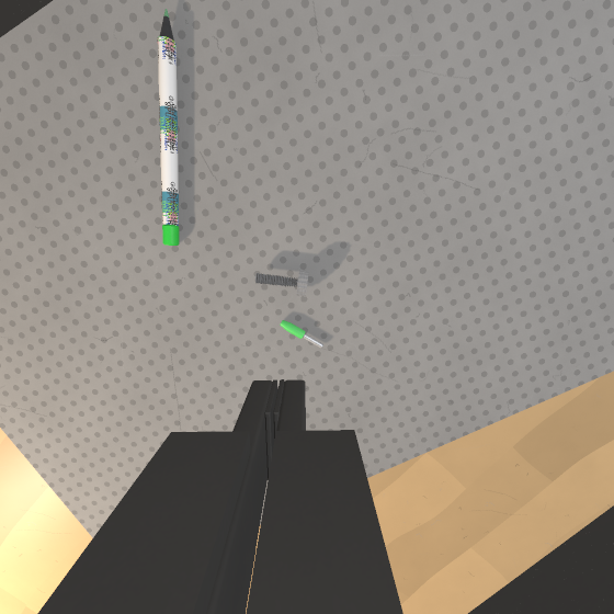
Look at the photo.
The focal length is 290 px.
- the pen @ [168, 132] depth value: 19.5 cm.
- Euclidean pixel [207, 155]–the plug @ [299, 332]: 14.5 cm.
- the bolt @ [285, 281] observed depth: 21.3 cm.
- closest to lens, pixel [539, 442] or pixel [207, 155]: Pixel [207, 155].
